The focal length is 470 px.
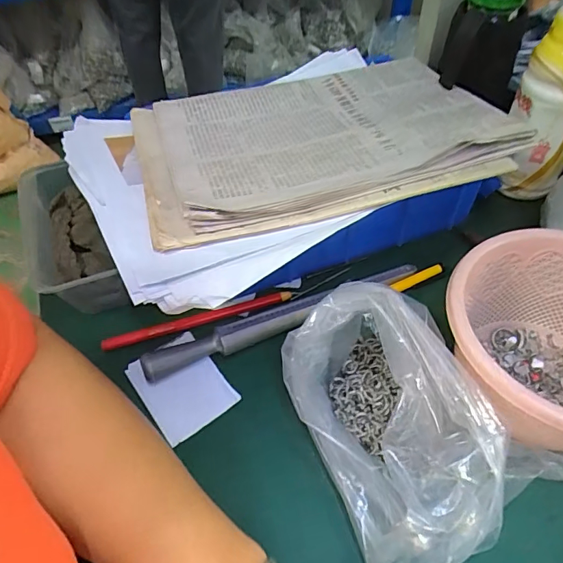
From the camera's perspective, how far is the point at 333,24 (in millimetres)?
1827

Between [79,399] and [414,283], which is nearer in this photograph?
[79,399]

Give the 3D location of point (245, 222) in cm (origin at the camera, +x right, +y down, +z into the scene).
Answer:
(-2.5, -4.1, 32.1)

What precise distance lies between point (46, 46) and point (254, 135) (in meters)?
2.335

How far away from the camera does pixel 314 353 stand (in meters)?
0.324

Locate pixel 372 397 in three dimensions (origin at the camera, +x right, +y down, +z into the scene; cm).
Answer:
(6.4, 8.1, 32.4)

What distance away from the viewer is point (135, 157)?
1.259 ft

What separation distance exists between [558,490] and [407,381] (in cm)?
12.6

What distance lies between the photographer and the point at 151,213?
0.329 metres

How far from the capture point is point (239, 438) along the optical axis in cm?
32.9

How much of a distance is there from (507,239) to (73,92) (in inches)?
96.51

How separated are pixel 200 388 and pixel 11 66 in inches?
89.17

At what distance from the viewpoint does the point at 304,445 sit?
0.324m

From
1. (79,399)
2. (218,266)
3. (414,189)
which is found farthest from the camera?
(414,189)

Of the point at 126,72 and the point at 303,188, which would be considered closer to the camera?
the point at 303,188

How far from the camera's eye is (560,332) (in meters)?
0.367

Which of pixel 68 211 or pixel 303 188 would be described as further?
pixel 68 211

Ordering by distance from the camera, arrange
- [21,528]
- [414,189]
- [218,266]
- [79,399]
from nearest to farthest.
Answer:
[21,528], [79,399], [218,266], [414,189]

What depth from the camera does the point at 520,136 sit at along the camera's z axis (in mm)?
352

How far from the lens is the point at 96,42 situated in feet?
7.408

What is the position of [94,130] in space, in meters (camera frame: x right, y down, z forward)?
(-0.164, -0.133, 0.409)

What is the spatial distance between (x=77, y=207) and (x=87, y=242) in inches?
2.02

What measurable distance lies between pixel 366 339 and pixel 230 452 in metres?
0.135
